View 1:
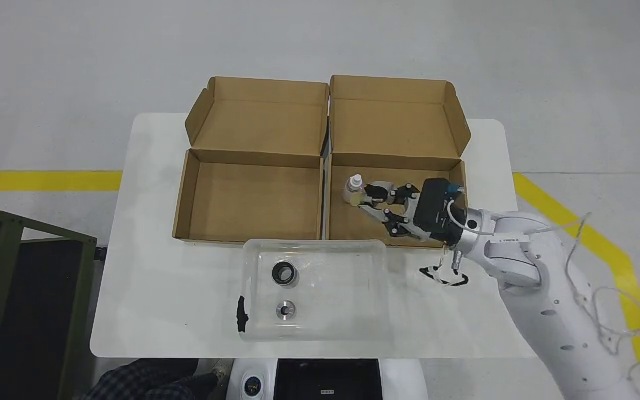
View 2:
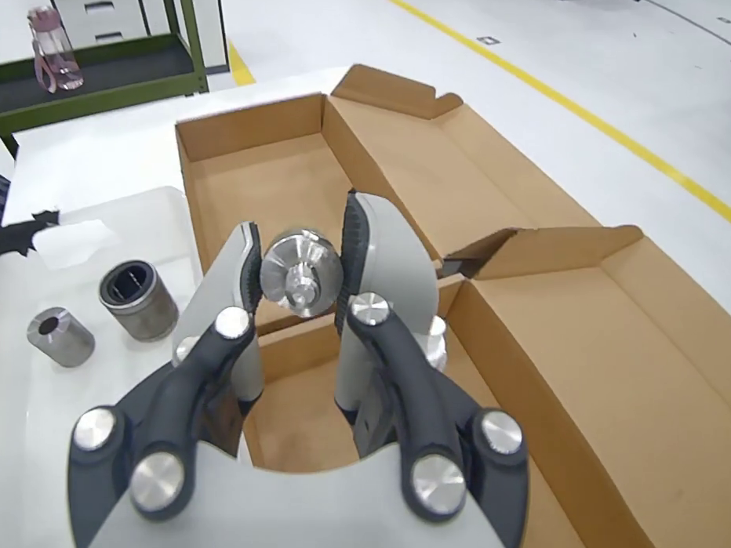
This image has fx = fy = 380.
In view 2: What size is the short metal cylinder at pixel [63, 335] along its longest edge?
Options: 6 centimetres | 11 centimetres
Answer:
6 centimetres
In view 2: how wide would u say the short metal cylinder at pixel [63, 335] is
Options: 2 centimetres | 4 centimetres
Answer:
4 centimetres
